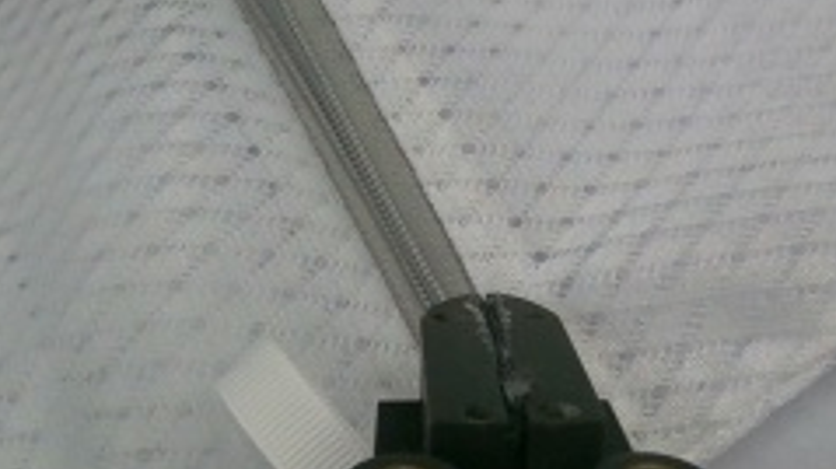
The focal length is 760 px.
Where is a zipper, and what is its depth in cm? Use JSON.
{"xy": [362, 152], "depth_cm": 11.4}
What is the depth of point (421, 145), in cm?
11.4
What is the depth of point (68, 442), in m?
0.107
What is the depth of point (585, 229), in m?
0.108
